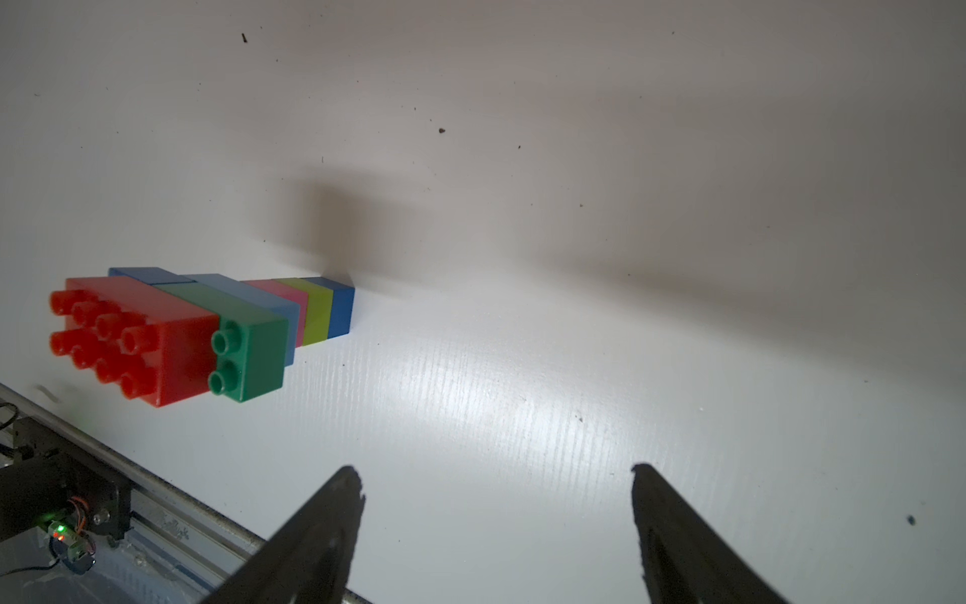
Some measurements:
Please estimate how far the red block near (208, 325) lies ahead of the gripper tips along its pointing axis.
Approx. 5.5 cm
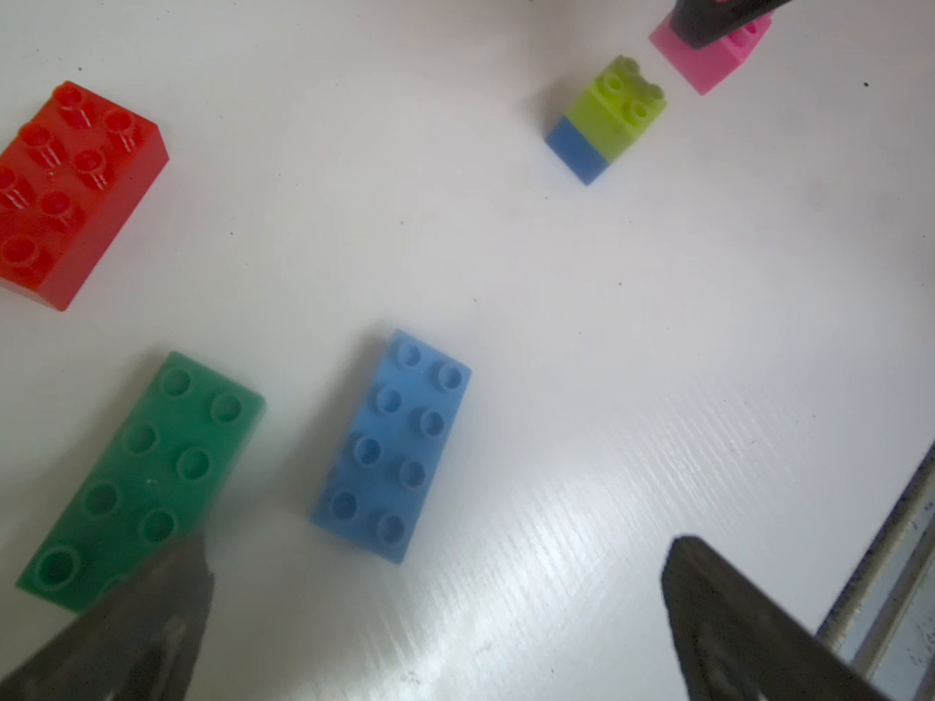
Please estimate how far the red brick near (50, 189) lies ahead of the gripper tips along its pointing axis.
Approx. 7.6 cm
